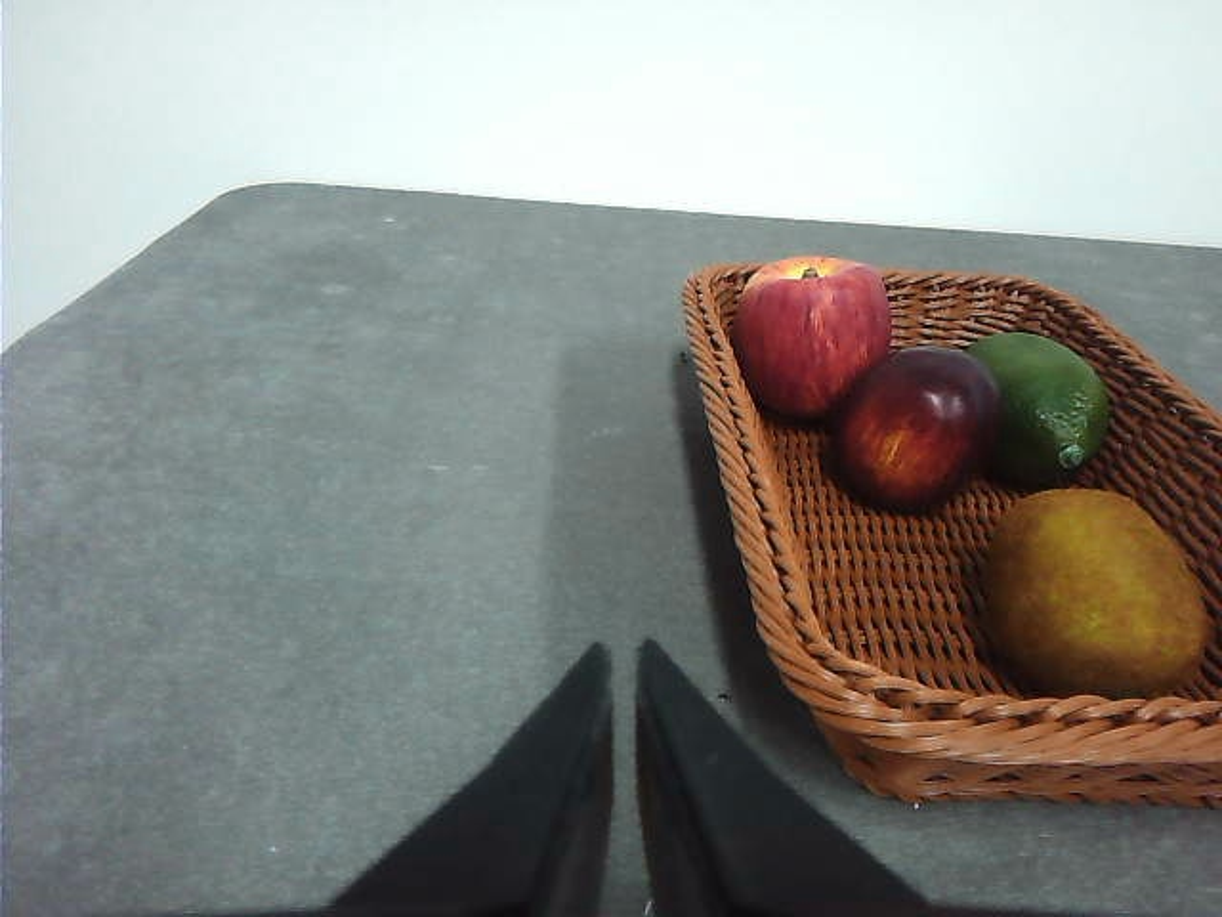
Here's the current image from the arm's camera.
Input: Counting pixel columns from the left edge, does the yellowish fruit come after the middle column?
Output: yes
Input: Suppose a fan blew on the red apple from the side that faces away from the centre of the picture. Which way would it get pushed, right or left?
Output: left
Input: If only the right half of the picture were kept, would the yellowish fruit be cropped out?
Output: no
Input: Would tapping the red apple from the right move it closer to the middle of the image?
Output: yes
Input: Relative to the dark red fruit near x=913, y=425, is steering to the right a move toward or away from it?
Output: toward
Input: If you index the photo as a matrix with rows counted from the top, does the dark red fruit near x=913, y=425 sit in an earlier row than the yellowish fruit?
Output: yes
